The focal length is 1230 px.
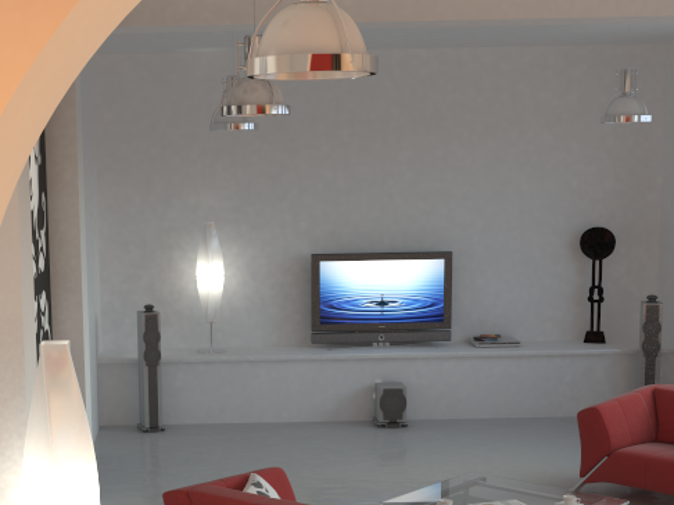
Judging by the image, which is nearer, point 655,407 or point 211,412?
point 655,407

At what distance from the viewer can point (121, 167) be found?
39.1ft

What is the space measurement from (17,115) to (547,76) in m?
11.0

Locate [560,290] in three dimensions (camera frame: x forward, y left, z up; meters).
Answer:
(12.52, -2.19, -0.39)

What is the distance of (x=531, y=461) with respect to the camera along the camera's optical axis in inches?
402

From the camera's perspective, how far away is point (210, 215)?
475 inches

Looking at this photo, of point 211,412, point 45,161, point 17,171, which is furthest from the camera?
point 211,412

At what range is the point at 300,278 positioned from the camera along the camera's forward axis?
1220 centimetres

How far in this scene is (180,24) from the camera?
7.67 m

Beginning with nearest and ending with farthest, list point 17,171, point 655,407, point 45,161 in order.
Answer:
point 17,171 < point 45,161 < point 655,407

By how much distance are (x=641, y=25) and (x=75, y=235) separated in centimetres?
534

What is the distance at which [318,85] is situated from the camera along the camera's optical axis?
12088 millimetres

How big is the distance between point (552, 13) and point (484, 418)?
5.00m

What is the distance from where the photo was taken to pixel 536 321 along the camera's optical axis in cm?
1252

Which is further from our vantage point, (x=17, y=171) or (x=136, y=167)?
(x=136, y=167)

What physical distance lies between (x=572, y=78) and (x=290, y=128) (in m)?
2.74

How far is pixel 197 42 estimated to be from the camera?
10873mm

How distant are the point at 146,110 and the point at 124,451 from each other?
3.42m

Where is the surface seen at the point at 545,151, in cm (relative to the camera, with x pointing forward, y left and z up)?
(1241, -200, 96)

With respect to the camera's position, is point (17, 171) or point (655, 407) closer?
point (17, 171)

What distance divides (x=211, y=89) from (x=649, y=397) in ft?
16.7

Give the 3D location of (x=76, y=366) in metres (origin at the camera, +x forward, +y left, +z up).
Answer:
(7.74, 1.66, -0.73)

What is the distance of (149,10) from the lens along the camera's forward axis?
7.64 m
